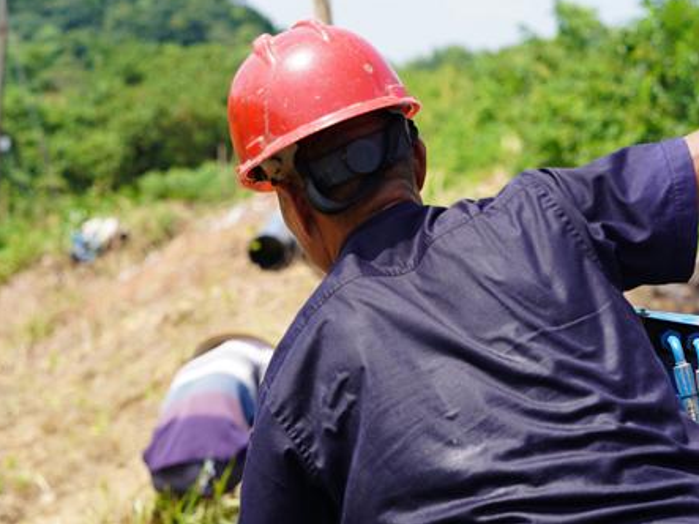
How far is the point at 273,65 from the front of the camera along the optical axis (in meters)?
2.01

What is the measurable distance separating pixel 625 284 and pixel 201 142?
3368cm

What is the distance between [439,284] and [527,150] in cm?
775

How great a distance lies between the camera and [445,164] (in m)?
11.4

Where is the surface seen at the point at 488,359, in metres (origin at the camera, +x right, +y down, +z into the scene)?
(0.21, 0.14, 1.61)

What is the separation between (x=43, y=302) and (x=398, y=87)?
10915mm

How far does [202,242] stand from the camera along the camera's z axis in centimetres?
1142

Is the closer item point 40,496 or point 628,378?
point 628,378

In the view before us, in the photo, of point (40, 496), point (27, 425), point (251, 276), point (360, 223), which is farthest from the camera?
point (251, 276)

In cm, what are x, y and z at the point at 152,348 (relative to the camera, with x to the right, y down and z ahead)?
(-158, 69, 852)

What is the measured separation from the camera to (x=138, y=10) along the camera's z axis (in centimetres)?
7915

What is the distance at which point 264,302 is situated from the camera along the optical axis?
336 inches

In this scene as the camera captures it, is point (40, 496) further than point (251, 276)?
No

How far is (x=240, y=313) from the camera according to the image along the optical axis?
8430mm

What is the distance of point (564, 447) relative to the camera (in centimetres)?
157

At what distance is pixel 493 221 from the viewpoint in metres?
1.72

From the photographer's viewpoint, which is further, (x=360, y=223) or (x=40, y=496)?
(x=40, y=496)

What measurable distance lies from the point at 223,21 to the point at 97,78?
106 feet

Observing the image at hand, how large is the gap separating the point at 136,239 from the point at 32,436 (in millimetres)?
7074

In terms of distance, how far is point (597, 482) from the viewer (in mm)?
1550

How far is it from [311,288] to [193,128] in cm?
2742

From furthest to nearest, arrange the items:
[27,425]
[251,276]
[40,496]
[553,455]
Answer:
1. [251,276]
2. [27,425]
3. [40,496]
4. [553,455]

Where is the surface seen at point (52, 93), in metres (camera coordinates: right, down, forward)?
(-14.47, -8.20, 51.87)
